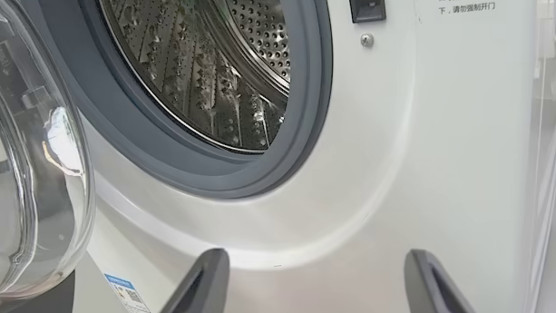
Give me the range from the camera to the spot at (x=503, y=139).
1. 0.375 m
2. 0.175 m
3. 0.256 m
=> 3. 0.256 m
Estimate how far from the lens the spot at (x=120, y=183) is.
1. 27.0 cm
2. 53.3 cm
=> 2. 53.3 cm
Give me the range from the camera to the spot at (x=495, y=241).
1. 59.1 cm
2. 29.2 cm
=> 2. 29.2 cm
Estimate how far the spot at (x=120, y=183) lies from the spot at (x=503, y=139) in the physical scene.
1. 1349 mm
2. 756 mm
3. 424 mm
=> 3. 424 mm
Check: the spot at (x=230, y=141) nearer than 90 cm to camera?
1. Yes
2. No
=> 1. Yes
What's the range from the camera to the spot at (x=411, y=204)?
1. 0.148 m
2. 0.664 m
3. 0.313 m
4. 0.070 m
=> 3. 0.313 m
